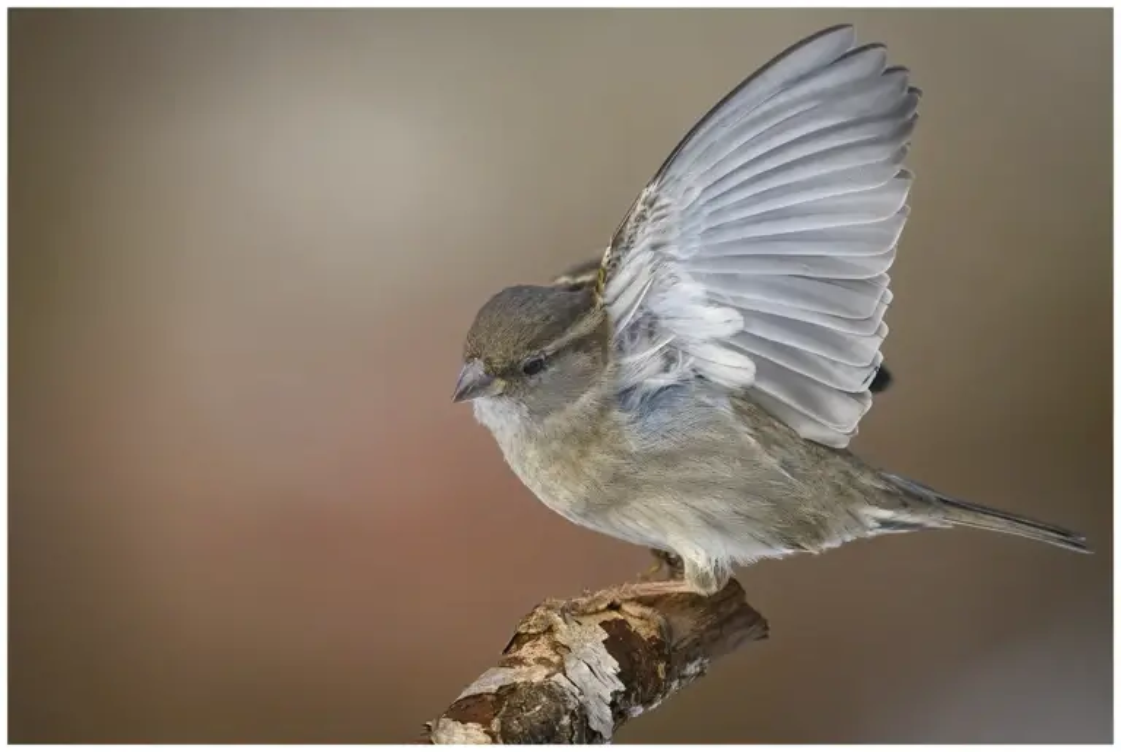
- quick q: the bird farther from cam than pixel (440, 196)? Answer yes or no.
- no
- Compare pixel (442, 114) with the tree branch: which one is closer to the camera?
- the tree branch
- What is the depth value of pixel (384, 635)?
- 48.1 cm
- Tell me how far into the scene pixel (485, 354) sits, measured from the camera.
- 35.1 cm
